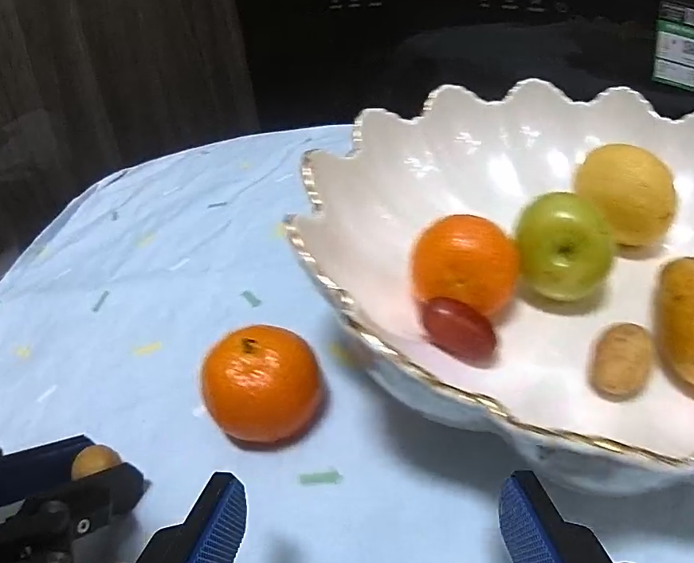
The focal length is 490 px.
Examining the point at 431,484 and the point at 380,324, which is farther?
the point at 380,324

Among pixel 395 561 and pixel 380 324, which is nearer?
pixel 395 561

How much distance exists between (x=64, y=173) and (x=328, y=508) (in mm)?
554

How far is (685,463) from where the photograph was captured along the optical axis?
84 millimetres

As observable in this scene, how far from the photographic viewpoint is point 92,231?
1.124 feet

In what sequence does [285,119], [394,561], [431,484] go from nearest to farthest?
[394,561], [431,484], [285,119]

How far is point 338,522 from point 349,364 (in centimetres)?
7.4

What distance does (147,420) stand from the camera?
7.69 inches

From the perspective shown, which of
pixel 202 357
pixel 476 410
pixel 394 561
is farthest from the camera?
pixel 202 357

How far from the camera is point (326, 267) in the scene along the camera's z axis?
0.559 ft

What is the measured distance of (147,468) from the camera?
17.5cm

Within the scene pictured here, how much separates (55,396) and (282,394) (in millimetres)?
134

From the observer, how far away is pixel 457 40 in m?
0.49

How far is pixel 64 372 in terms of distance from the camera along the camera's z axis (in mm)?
225

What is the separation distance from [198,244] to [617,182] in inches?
9.62

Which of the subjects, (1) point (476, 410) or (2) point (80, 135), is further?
(2) point (80, 135)

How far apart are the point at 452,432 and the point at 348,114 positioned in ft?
1.78

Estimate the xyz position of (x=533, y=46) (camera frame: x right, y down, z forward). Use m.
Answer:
(0.187, -0.251, 0.445)

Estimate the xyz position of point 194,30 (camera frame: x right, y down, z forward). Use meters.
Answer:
(-0.221, -0.368, 0.622)

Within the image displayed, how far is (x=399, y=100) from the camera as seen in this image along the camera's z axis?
22.80 inches

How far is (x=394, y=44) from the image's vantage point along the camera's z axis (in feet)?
1.75

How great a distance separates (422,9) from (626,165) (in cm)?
37.4

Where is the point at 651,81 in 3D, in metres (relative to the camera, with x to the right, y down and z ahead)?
(0.291, -0.209, 0.388)
